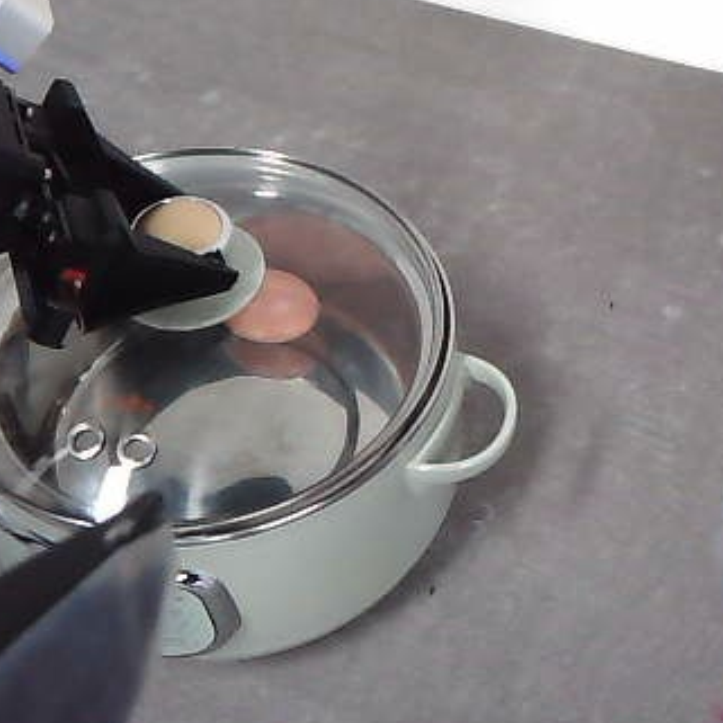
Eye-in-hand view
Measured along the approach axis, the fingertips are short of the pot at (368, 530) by 275 mm.
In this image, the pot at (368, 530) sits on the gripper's left.
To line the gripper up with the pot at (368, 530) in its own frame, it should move 36 mm left and 180 mm down.
